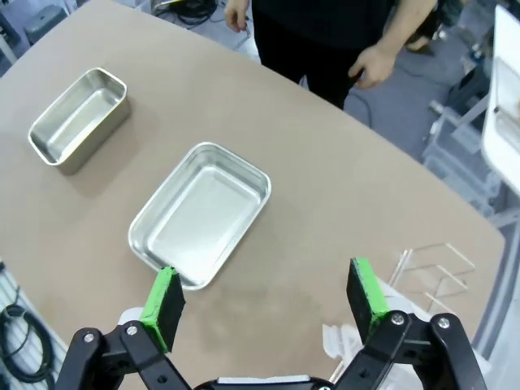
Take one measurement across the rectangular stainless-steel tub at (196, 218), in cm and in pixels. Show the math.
Physical span ≈ 19.2 cm
Edges: (159, 268), (238, 157)
Apparent span = √((238 − 159)² + (268 − 157)²) = 136 px
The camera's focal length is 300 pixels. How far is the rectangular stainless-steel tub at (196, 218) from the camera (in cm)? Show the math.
Depth = focal length × physical span ÷ apparent span = 300 × 19.2 ÷ 136 = 42.4 cm
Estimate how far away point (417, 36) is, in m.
1.865
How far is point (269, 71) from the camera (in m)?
0.523
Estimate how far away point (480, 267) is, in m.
0.418
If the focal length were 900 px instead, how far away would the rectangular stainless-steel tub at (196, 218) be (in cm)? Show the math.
Depth = focal length × physical span ÷ apparent span = 900 × 19.2 ÷ 136 = 127.1 cm
